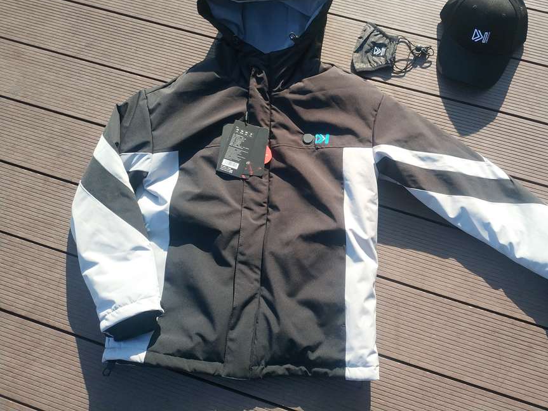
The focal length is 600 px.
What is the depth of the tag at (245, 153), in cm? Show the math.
Edges: (247, 123), (237, 177)
Real span ≈ 11.5 cm
Span in pixels = √((247 - 237)² + (177 - 123)²) = 55 px
Depth = focal length · real span / span in pixels = 600 · 11.5 / 55 = 125.5 cm
